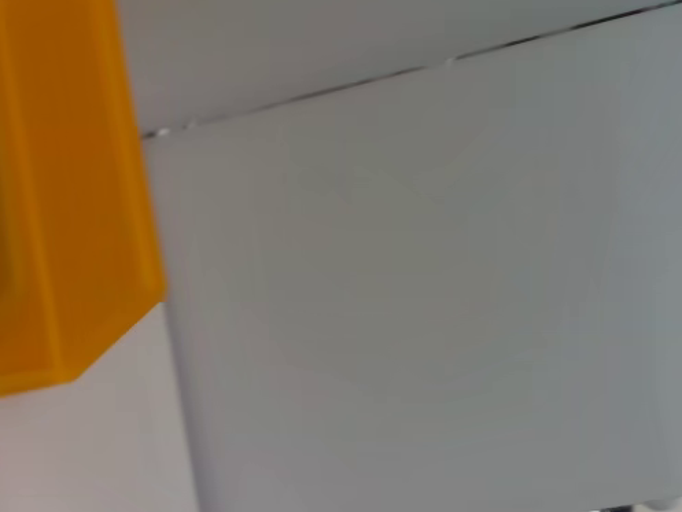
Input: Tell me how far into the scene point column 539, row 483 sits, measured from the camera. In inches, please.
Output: The camera is 27.2 in from point column 539, row 483.
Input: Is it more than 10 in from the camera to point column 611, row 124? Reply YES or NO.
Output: YES
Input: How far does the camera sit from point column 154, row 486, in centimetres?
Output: About 64.7 cm from the camera.
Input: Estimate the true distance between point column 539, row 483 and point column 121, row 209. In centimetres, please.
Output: My estimate is 43.6 cm.
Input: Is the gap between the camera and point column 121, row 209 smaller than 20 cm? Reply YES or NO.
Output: NO
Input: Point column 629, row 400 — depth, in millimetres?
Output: 682 mm.
